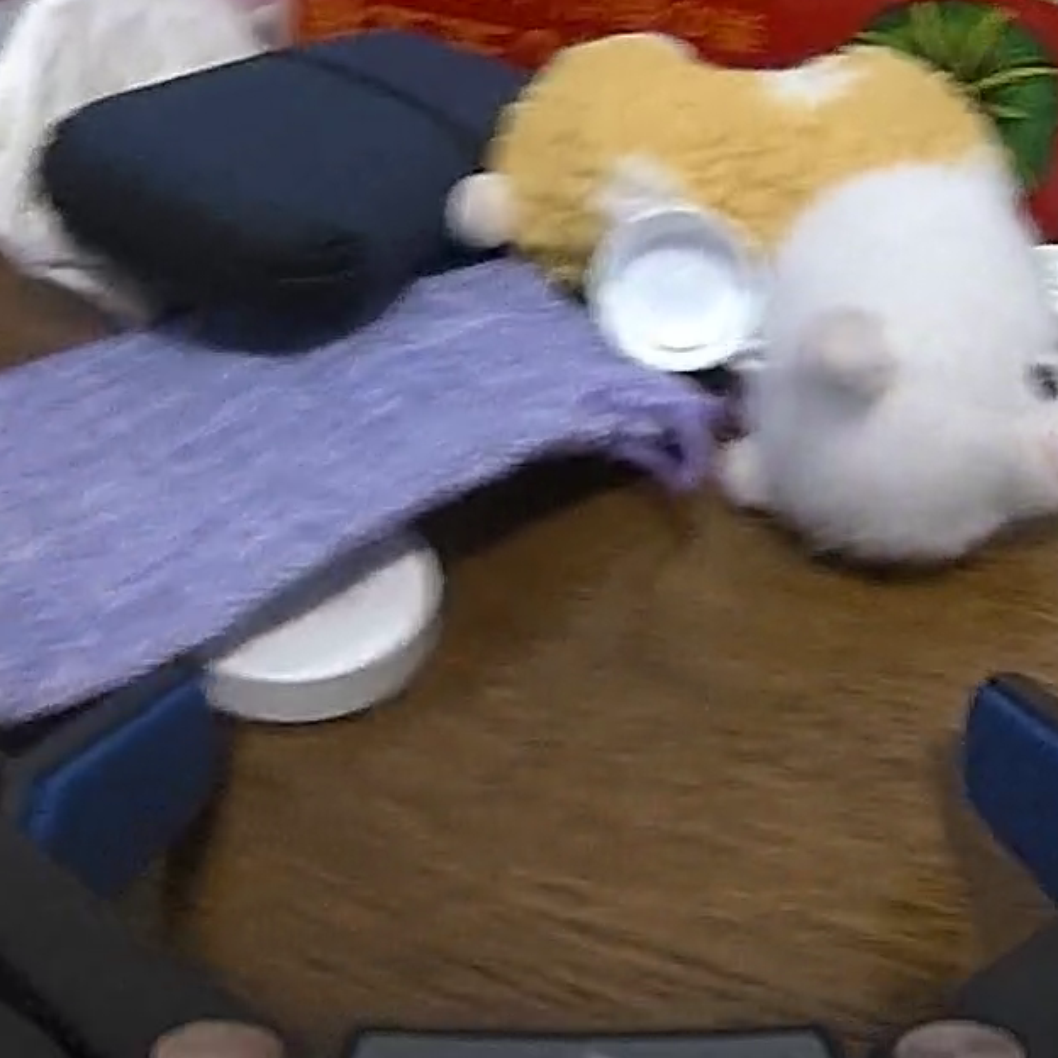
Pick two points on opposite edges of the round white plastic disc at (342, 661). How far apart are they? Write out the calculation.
True span ≈ 1.9 cm
Opposite edges: (299, 590), (370, 706)
Span in the image = √((370 − 299)² + (706 − 590)²) = 136 px
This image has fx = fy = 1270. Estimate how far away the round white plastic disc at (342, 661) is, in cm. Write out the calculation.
Distance = focal length × true span ÷ span in the image = 1270 × 1.9 ÷ 136 = 17.7 cm
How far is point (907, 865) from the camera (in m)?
0.154
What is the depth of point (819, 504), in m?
0.195
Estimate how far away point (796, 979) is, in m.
0.138
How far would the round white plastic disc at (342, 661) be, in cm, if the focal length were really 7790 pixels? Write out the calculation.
Distance = focal length × true span ÷ span in the image = 7790 × 1.9 ÷ 136 = 108.8 cm
